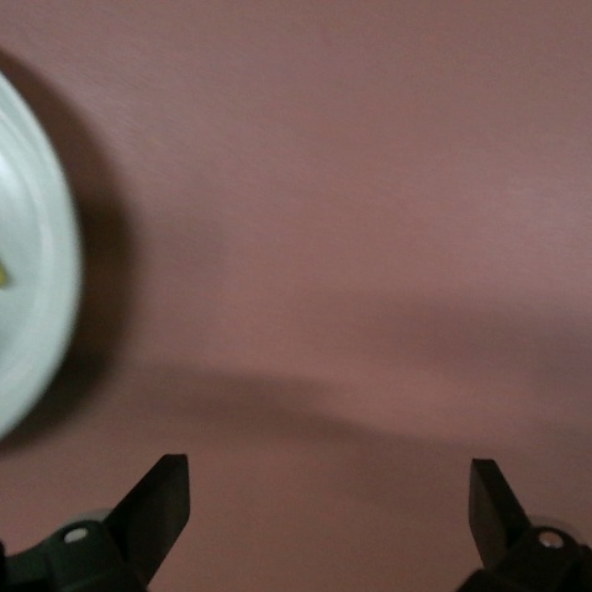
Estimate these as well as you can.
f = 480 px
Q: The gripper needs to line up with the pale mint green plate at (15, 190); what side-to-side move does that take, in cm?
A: left 13.8 cm
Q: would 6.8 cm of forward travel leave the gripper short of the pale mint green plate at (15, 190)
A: no
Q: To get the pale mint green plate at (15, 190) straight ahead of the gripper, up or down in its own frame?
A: up
